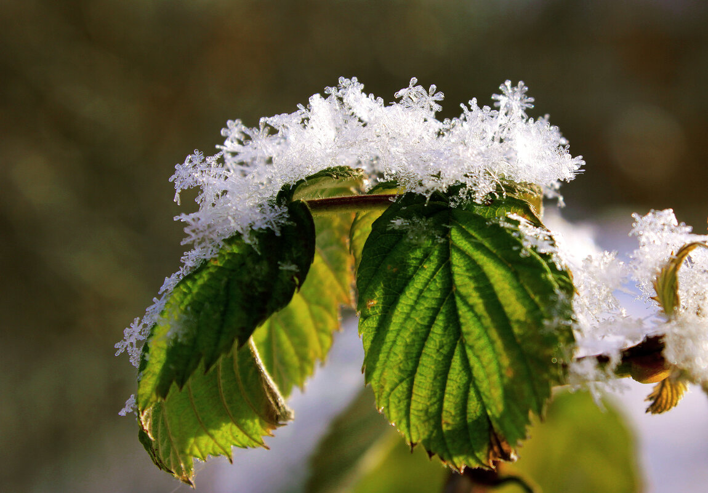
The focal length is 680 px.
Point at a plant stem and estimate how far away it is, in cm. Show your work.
Location: (350, 204)
Endpoints: (309, 207), (398, 196)
Size in pixels = sqrt((398 - 309)^2 + (207 - 196)^2) = 90 px
True size: about 1.1 cm
Depth = focal length * true size / size in pixels = 680 * 1.1 / 90 = 8.3 cm
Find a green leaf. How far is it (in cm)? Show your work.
Location: (461, 327)
Endpoints: (433, 196), (489, 465)
Size in pixels = sqrt((489 - 433)^2 + (465 - 196)^2) = 275 px
True size: about 3.1 cm
Depth = focal length * true size / size in pixels = 680 * 3.1 / 275 = 7.7 cm
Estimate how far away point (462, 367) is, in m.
0.076
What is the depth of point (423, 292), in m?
0.078
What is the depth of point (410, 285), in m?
0.079
